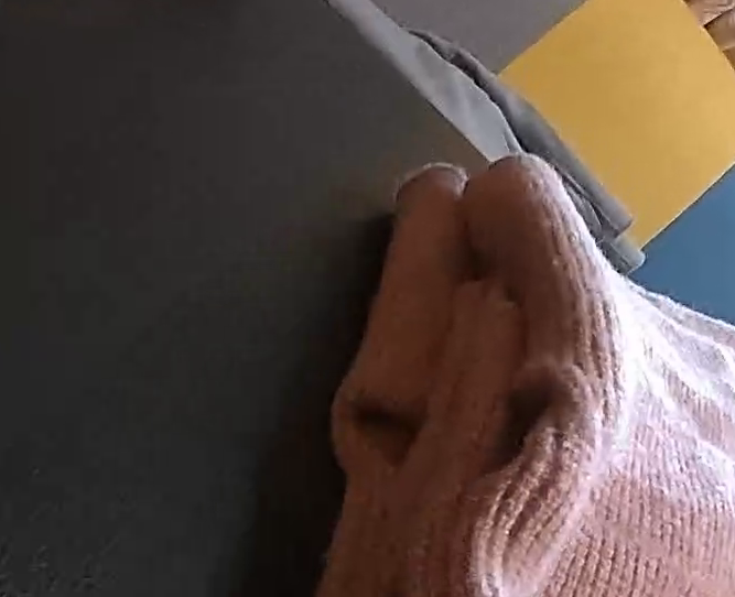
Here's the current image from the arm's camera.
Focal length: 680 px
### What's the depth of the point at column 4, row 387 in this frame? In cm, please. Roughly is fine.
about 11 centimeters

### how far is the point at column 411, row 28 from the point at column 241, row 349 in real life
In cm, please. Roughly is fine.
about 88 centimeters

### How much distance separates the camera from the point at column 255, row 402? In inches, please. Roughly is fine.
about 6 inches

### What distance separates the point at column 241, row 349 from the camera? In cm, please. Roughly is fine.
about 16 centimeters

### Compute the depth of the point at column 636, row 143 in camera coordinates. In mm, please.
about 989 millimeters

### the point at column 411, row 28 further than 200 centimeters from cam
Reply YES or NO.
NO

